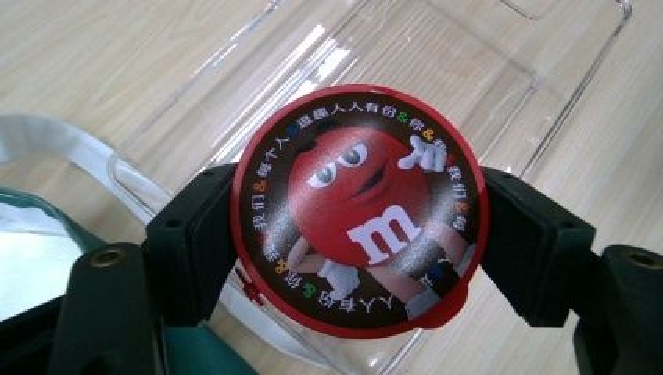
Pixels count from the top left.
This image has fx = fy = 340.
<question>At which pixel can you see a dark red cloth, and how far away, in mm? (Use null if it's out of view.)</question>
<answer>null</answer>
<question>Find the tray. Give the pixel, then the depth in mm. (Use null if it's out of view.)</question>
<answer>(487, 71), 268 millimetres</answer>
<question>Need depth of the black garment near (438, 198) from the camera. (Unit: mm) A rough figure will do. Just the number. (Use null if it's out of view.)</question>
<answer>null</answer>
<question>Do you see a round red candy tin anywhere? (yes/no)</question>
<answer>yes</answer>
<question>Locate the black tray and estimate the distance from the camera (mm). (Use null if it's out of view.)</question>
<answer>null</answer>
